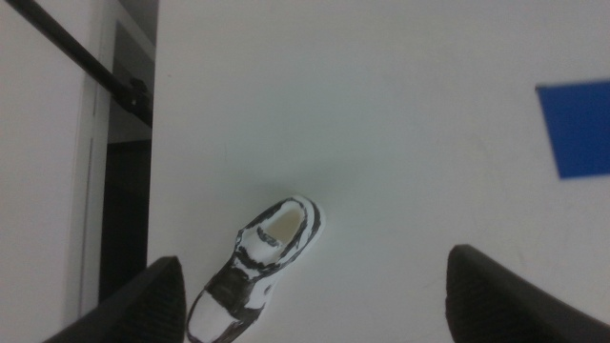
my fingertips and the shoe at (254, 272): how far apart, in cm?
23.6 cm.
